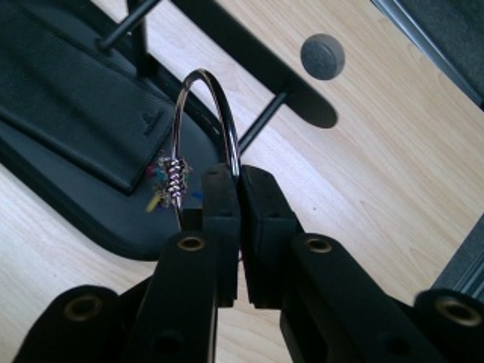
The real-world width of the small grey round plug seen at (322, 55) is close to 1.8 in.
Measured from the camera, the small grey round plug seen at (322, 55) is 13.5 in away.
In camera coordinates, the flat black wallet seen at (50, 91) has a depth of 12.0 in.
